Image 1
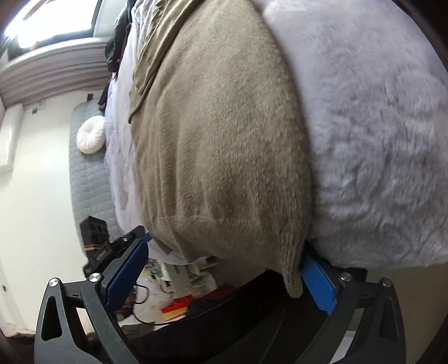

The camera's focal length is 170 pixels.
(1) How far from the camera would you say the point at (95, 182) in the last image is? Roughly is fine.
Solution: About 47in
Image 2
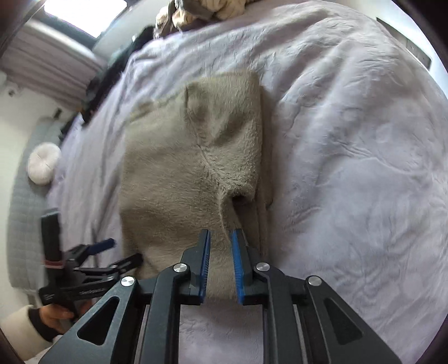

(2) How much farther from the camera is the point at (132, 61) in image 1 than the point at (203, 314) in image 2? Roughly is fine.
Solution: 10in
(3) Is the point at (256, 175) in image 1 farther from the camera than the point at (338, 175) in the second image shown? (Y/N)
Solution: N
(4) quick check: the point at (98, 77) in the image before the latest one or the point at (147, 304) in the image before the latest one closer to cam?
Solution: The point at (147, 304) in the image before the latest one
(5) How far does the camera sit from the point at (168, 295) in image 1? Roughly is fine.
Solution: About 50in
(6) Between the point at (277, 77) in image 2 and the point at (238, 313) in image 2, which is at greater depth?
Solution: The point at (277, 77) in image 2
